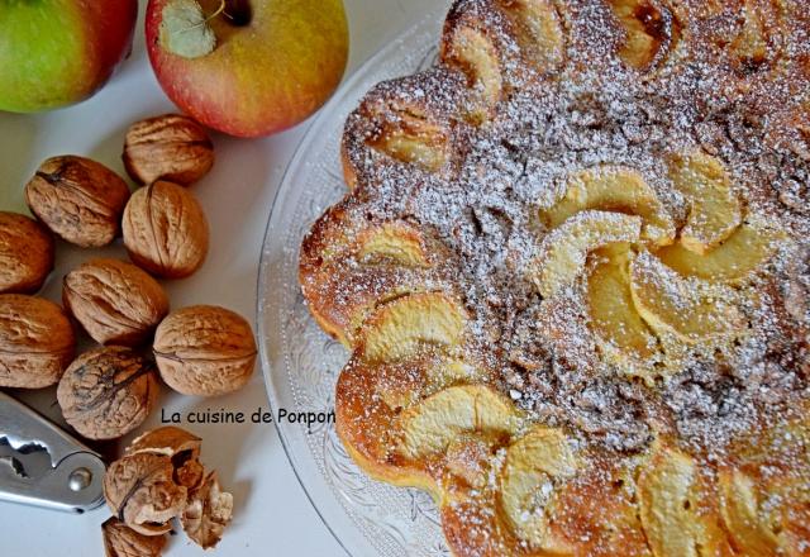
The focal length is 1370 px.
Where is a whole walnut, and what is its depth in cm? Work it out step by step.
Pixel: (77, 200)
Endpoints: (34, 176), (119, 222)
Apparent span = √((119 − 34)² + (222 − 176)²) = 97 px
Actual span ≈ 3.8 cm
Depth = focal length × actual span / apparent span = 1370 × 3.8 / 97 = 53.7 cm
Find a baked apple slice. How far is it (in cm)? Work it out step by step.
Pixel: (614, 199)
Endpoints: (566, 190), (671, 217)
Apparent span = √((671 − 566)² + (217 − 190)²) = 108 px
Actual span ≈ 3.9 cm
Depth = focal length × actual span / apparent span = 1370 × 3.9 / 108 = 49.5 cm
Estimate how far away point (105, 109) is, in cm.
58.2
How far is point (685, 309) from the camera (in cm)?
47.7
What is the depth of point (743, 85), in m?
0.506
